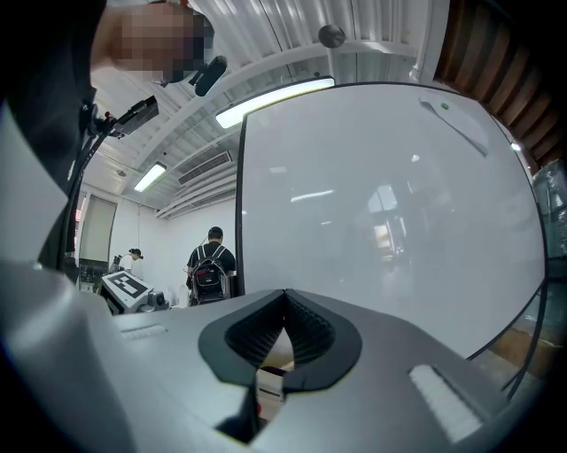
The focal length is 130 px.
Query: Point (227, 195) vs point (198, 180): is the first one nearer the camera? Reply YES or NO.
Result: NO
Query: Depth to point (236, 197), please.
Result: Depth: 0.33 metres.
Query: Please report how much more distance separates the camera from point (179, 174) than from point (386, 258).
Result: Around 1.97 metres deeper.
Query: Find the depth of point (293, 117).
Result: 0.35 metres.
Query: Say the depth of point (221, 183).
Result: Roughly 2.18 metres.
